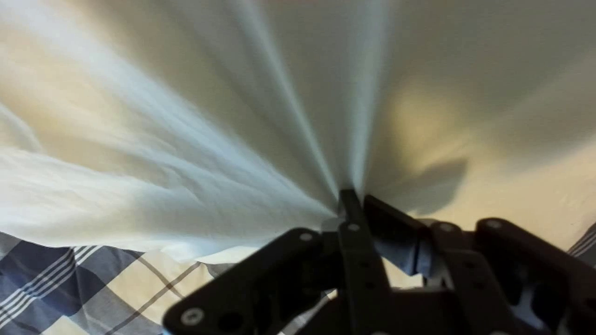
**closest to cam between the surface at (7, 243) and the surface at (327, 319)? Answer in a sentence.**
The nearer one is the surface at (327, 319).

**Please tell me the depth of the surface at (569, 265) as seen from the camera. Measure in cm. Tell me briefly.**
10.2 centimeters.

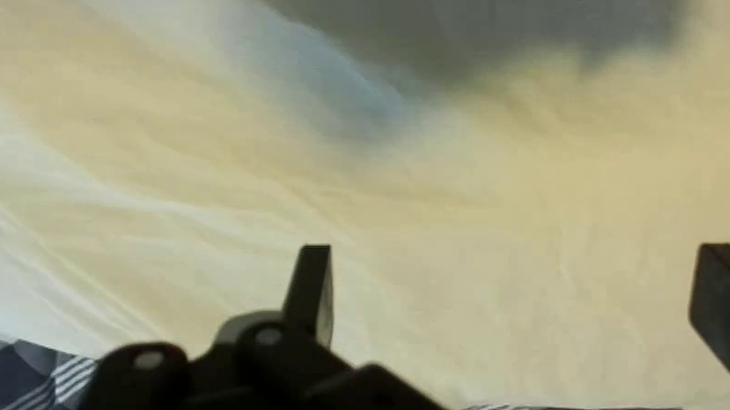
**closest to cam between the surface at (267, 375) and the surface at (336, 165)? Answer in a sentence.**
The nearer one is the surface at (267, 375).

**Please tell me the depth of the surface at (68, 57) as seen from the camera. Measure in cm. Tell me briefly.**
29.7 centimeters.

